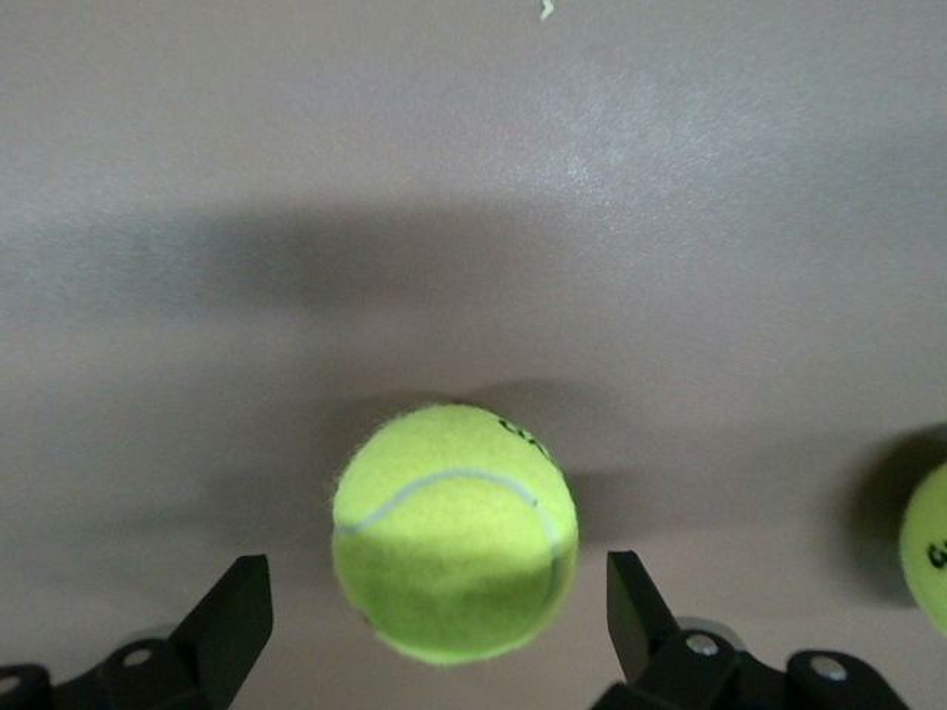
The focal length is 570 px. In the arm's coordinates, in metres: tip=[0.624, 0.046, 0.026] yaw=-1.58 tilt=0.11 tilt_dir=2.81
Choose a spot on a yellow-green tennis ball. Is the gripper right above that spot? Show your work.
Yellow-green tennis ball: pixel (925, 516)
Where the gripper would land: (439, 565)
Gap right in the image ~ 0.139 m
Gap up in the image ~ 0.012 m
Image right, in the arm's axes = (cos(yaw), sin(yaw)) = (cos(-1.58), sin(-1.58)) = (-0.009, -1.000)
Image up, in the arm's axes = (-sin(yaw), cos(yaw)) = (1.000, -0.009)
Move = gap right * image right + gap up * image up = 0.139 * (-0.009, -1.000) + 0.012 * (1.000, -0.009) = (0.011, -0.139) m
Target = tip + move = (0.624, 0.046) + (0.011, -0.139) = (0.635, -0.093) m
Length of the move = sqrt(0.011**2 + (-0.139)**2) = 0.139 m
Lined up (within 0.02 m)? 0.139 >= 0.02, so no
